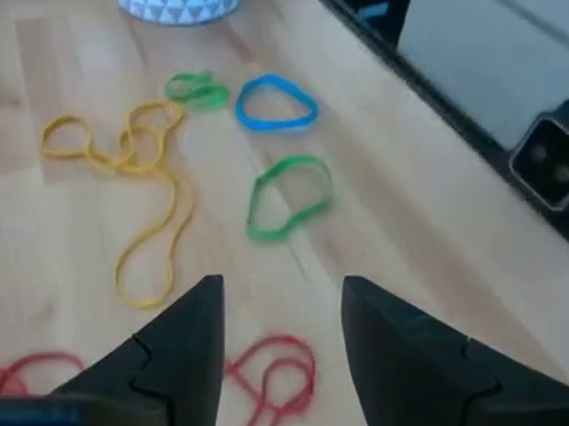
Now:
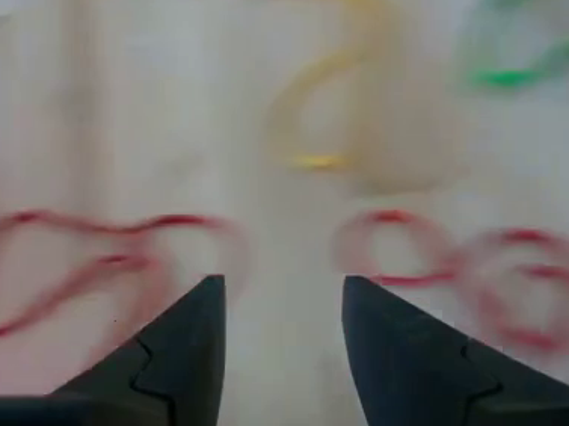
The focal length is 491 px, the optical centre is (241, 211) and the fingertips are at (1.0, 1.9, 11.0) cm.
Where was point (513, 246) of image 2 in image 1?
[269, 347]
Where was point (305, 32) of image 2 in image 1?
[132, 207]
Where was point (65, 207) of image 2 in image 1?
out of view
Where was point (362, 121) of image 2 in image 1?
[174, 270]
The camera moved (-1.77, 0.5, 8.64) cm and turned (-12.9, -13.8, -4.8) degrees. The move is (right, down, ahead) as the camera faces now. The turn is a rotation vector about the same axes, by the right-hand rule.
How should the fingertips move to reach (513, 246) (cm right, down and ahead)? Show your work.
Match in image 1: (269, 347)
Lens distortion: small
Corrected for the turn = (269, 347) rotated by (12.9, 13.8, 4.8) degrees = (382, 243)
Parallax in x = 382 - 513 = -131 px
Pixels from centre = 382 - 241 = 141 px
Depth = (focal length · move right - pixels from centre · move ahead) / parallax = (491 · (-1.77) - 141 · 8.64) / (-131) = (-869.07 - 1218.24) / (-131) = -2087.31 / (-131) = 15.9 cm
Right of the camera = (x - centre x) · depth / focal length = (513 - 241) · 15.9 / 491 = 8.8 cm
Down from the camera = (y - centre y) · depth / focal length = (246 - 211) · 15.9 / 491 = 1.1 cm
From the fingertips = (right, down, depth) - fingertips = (8.8, 1.1, 15.9) - (1.0, 1.9, 11.0) = (7.8, -0.8, 4.9) cm
Between the fingers? no
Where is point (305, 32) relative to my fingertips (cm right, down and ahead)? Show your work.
Match in image 1: (132, 207)
Lens distortion: small
Corrected for the turn = (132, 207) rotated by (12.9, 13.8, 4.8) degrees = (256, 91)
Parallax in y = 91 - 32 = 59 px
Pixels from centre = 91 - 211 = -120 px
Depth = (focal length · move down - pixels from centre · move ahead) / parallax = (491 · 0.5 - (-120) · 8.64) / 59 = (245.5 - (-1036.8)) / 59 = 1282.3 / 59 = 21.7 cm
Right of the camera = (x - centre x) · depth / focal length = (305 - 241) · 21.7 / 491 = 2.8 cm
Down from the camera = (y - centre y) · depth / focal length = (32 - 211) · 21.7 / 491 = -7.9 cm
From the fingertips = (right, down, depth) - fingertips = (2.8, -7.9, 21.7) - (1.0, 1.9, 11.0) = (1.8, -9.8, 10.7) cm
Between the fingers? no
